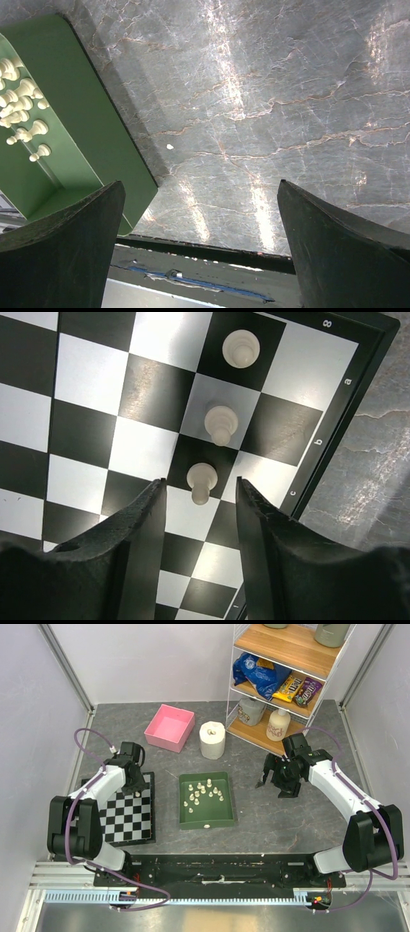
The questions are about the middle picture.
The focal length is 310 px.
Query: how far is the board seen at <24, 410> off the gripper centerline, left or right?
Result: Left 88 millimetres
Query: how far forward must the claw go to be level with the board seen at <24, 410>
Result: 32 millimetres
